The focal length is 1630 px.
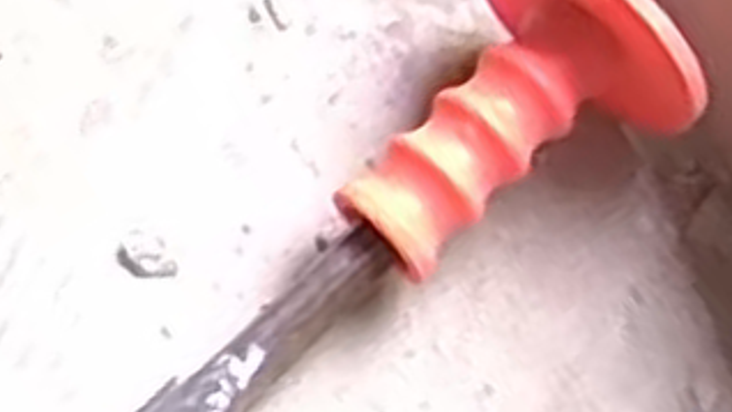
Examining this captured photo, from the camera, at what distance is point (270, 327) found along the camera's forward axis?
43.9cm

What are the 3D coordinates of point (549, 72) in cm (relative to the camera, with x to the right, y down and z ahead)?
(5.1, -3.7, 46.2)

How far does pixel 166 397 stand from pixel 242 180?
0.076 metres

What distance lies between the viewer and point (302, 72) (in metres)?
0.501

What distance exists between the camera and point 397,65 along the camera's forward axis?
0.509 metres

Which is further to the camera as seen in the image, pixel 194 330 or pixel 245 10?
pixel 245 10

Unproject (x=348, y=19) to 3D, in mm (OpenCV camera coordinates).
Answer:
(-5, -58, 512)

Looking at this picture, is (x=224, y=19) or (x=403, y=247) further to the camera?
(x=224, y=19)

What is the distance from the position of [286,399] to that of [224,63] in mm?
110

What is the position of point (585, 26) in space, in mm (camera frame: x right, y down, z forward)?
(61, -50, 464)

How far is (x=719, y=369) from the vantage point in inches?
18.74

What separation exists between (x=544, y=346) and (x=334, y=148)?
8.5 cm

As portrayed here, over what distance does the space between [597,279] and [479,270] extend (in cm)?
3.4

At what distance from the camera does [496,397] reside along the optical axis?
465 mm

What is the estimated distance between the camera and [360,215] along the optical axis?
1.474ft

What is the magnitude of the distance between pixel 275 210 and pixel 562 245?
3.33 inches

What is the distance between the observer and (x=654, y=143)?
0.502 meters

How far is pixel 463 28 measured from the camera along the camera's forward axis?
51.5 centimetres

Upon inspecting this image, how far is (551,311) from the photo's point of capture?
47.6 cm

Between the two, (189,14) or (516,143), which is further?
(189,14)

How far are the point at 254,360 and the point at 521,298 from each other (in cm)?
8.6
